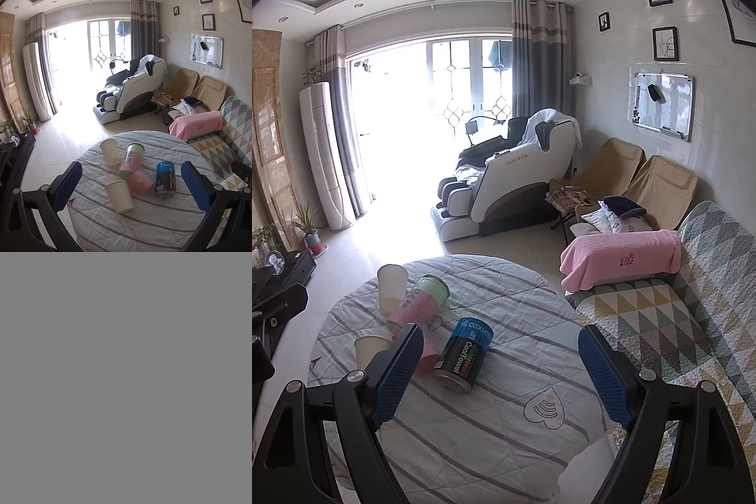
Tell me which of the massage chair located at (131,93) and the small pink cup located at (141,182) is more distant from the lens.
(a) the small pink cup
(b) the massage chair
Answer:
b
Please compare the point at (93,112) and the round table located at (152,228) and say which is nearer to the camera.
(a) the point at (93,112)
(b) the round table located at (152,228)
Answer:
b
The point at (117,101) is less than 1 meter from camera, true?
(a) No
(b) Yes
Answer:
a
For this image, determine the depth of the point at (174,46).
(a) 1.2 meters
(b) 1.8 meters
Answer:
b
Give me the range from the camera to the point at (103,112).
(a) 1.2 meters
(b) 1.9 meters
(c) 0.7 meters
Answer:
b
